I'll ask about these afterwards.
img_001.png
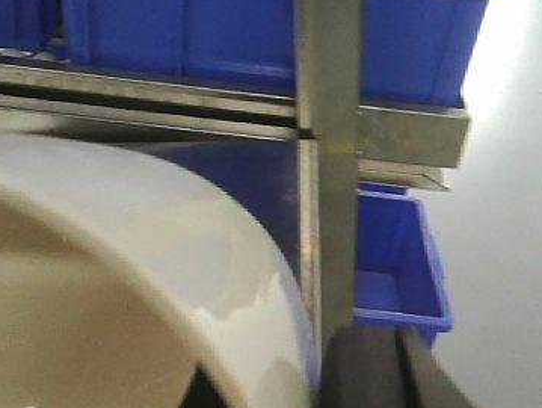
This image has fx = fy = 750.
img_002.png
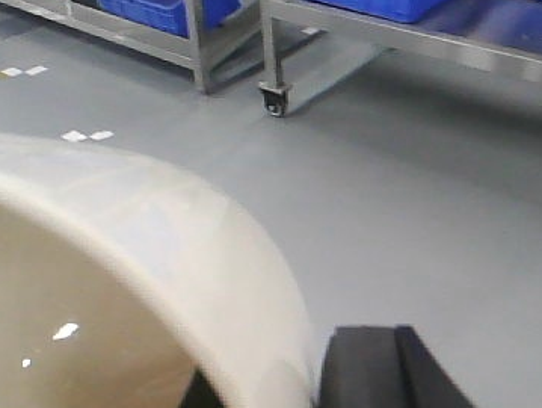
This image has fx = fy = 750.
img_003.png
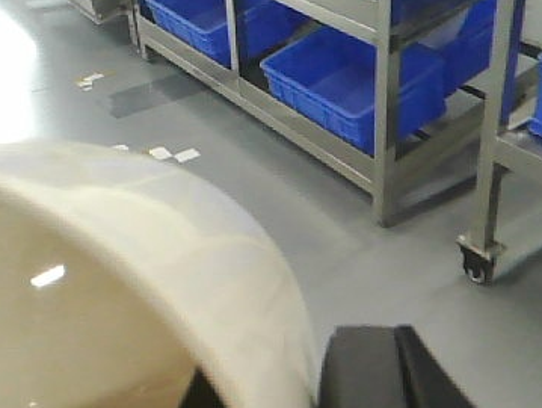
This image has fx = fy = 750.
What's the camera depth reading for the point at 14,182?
9.0 cm
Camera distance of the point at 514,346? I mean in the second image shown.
144.0 cm
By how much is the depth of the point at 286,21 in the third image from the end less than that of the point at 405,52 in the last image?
108.3 cm
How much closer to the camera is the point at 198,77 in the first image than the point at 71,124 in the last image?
154.1 cm
